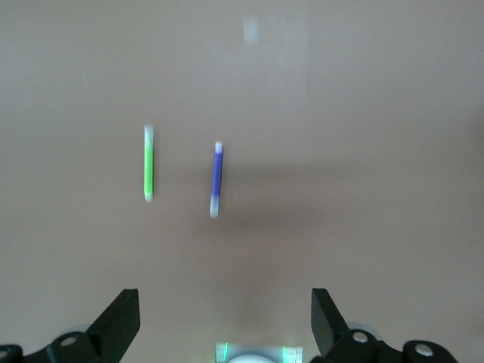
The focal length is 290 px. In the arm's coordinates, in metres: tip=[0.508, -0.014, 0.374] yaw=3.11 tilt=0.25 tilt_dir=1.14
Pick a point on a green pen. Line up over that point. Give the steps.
Green pen: at (148, 128)
Going straight down, the gripper lands at: (259, 152)
Offset right in the image ≈ -0.199 m
Offset up in the image ≈ 0.046 m
Image right, in the arm's axes = (cos(yaw), sin(yaw)) = (cos(3.11), sin(3.11)) = (-1.000, 0.032)
Image up, in the arm's axes = (-sin(yaw), cos(yaw)) = (-0.032, -1.000)
Move = offset right × image right + offset up × image up = -0.199 × (-1.000, 0.032) + 0.046 × (-0.032, -1.000) = (0.198, -0.052) m
Target = tip + move = (0.508, -0.014) + (0.198, -0.052) = (0.706, -0.066) m
Length of the move = √(0.198² + (-0.052)²) = 0.205 m
Already lined up (within 0.02 m)? 0.205 ≥ 0.02, so no
